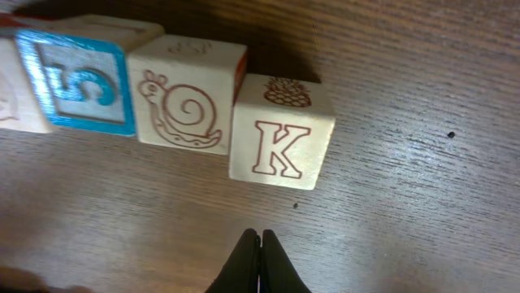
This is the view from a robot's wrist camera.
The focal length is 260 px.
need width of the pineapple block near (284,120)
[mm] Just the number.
30
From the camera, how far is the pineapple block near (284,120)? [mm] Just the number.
81
